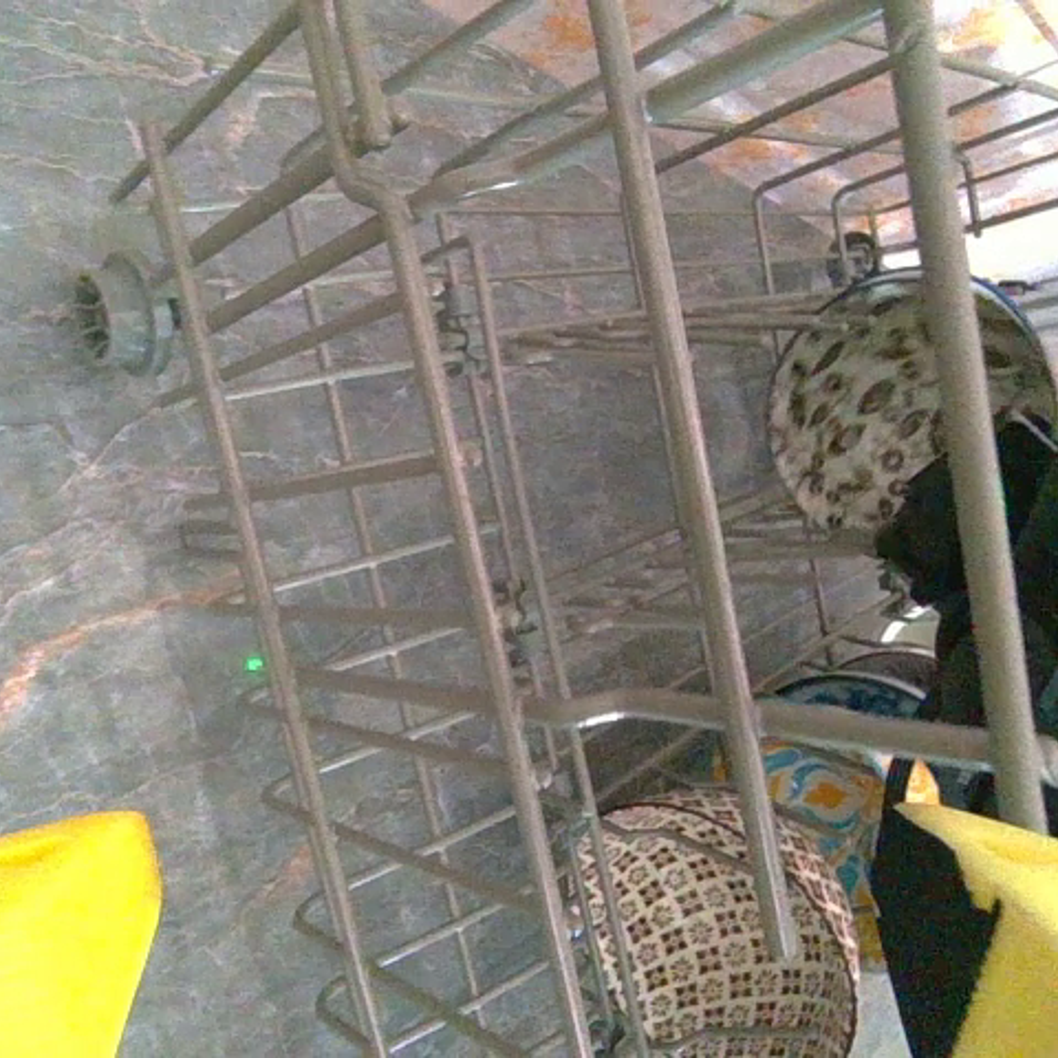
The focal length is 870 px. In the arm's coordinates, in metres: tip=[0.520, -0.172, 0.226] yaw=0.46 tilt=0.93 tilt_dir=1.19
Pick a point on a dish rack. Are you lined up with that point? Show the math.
Dish rack: at (463, 285)
Where the gripper would land if lowered straight down: (4, 719)
Error right in the image ≈ 0.165 m
Error up in the image ≈ 0.168 m
Image right, in the arm's axes = (cos(yaw), sin(yaw)) = (cos(0.46), sin(0.46)) = (0.896, 0.444)
Image up, in the arm's axes = (-sin(yaw), cos(yaw)) = (-0.444, 0.896)
Move = error right * image right + error up * image up = 0.165 * (0.896, 0.444) + 0.168 * (-0.444, 0.896) = (0.073, 0.224) m
Goal = tip + move = (0.520, -0.172) + (0.073, 0.224) = (0.593, 0.052) m
Distance to move = sqrt(0.073^2 + 0.224^2) = 0.236 m
Lined up (within 0.02 m)? 0.236 >= 0.02, so no
